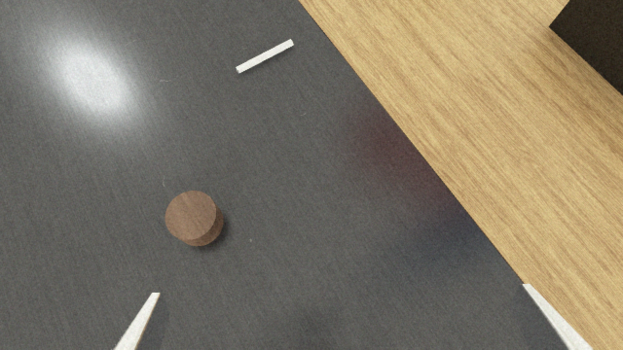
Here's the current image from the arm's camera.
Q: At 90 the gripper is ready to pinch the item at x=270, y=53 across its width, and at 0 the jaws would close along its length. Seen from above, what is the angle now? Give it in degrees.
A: 32 degrees
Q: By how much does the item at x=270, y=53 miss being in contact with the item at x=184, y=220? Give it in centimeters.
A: 11.8 cm
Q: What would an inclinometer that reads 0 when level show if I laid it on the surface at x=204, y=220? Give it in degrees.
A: 0 degrees
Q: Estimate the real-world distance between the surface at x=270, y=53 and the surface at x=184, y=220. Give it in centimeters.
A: 16.6 cm
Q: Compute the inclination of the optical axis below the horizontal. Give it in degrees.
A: 69 degrees
